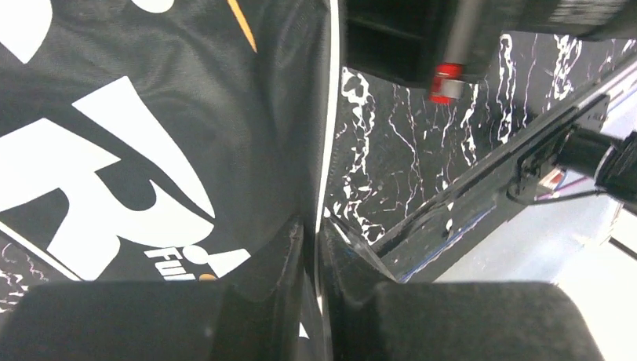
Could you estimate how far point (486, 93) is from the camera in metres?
0.364

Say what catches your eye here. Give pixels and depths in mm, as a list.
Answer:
- bag (145, 131): 202 mm

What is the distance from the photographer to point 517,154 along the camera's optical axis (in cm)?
45.8

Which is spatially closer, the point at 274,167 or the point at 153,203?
the point at 153,203

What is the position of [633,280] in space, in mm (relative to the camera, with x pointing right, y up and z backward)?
(1083, -344, -1169)

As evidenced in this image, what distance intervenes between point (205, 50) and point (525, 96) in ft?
1.231

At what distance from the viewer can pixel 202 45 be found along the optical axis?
195 mm

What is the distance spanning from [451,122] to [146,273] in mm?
313

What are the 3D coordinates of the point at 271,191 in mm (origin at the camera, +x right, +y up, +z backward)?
(-35, -8, -258)

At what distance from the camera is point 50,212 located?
0.196 meters

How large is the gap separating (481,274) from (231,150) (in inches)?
19.95

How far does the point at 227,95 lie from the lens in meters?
0.214

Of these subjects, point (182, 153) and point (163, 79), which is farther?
point (182, 153)

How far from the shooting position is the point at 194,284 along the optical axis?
0.112 feet

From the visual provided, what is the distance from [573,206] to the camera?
25.85 inches

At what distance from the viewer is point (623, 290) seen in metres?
1.154

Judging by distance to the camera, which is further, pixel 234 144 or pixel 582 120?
pixel 582 120

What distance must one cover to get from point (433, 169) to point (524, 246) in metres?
0.372
